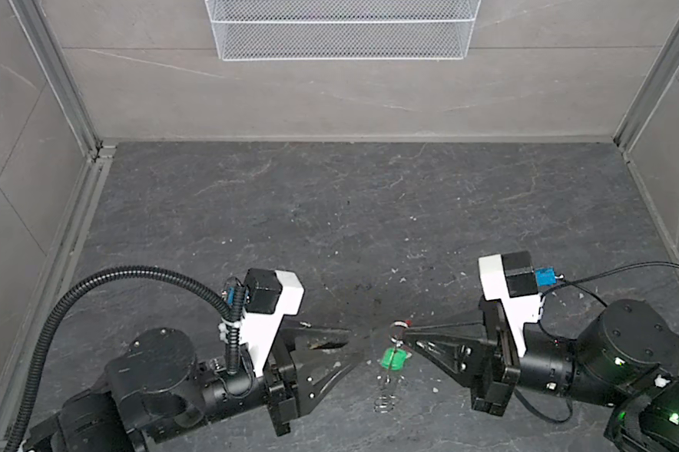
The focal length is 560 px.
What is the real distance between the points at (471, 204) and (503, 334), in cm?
61.4
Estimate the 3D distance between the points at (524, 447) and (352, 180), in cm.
57.6
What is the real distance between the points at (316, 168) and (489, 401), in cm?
73.5
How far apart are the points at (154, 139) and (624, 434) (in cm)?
105.2
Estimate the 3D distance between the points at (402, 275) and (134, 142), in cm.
65.5
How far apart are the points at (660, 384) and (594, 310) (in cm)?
56.8
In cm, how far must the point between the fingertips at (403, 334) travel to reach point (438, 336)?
3.5
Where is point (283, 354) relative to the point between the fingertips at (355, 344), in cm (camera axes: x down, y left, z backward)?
-0.6, 6.8, 5.6
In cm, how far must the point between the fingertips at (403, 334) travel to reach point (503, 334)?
9.5
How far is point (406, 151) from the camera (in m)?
1.218
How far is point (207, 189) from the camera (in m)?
1.147
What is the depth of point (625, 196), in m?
1.146
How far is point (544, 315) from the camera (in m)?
0.522
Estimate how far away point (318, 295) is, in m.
0.985
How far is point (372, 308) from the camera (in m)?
0.983
